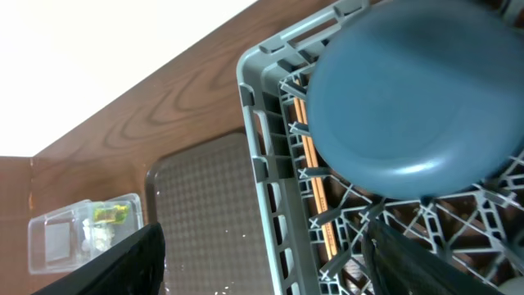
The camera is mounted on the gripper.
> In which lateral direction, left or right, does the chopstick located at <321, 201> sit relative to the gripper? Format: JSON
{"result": "right"}
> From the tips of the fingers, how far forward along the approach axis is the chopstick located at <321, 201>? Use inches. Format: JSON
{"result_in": 8.6}
